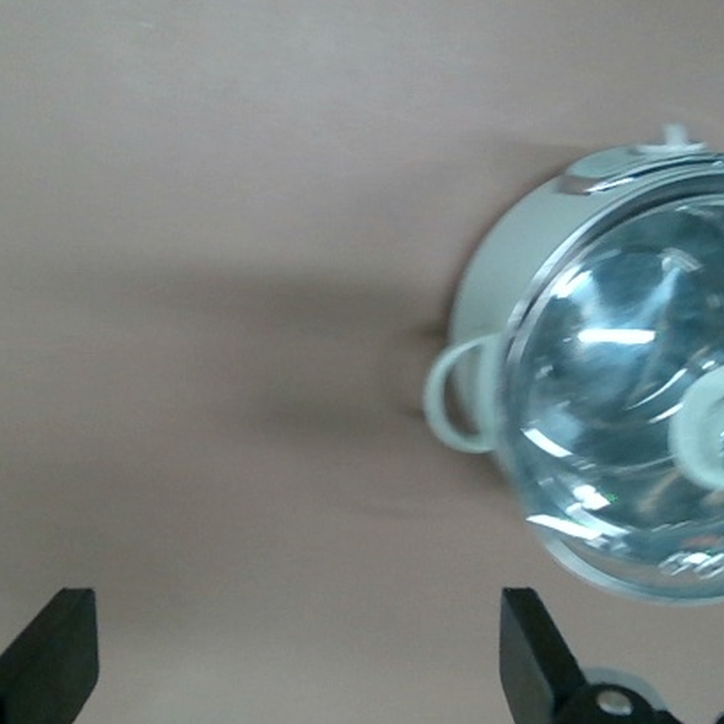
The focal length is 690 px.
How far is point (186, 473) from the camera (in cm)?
52.5
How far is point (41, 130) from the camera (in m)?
0.454
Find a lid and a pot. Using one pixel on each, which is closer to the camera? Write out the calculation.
Lid: at (622, 392), depth: about 48.1 cm
Pot: at (507, 291), depth: about 38.9 cm
Depths: 38.9 < 48.1
Closer: pot
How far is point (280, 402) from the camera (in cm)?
51.5
